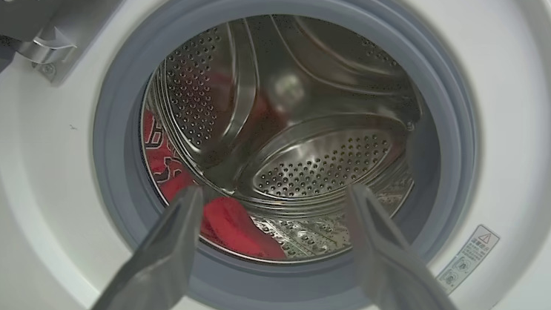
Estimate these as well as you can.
Give me the depth of pixel 236,280.
About 412 mm

Estimate depth: pixel 470,35.
About 274 mm

What is the depth value of pixel 357,124?
About 719 mm

Let me know the depth of pixel 330,304.
About 381 mm

Pixel 522,177 from pixel 470,35, distance?
About 134 mm

For this image, determine the depth of pixel 549,210.
About 307 mm

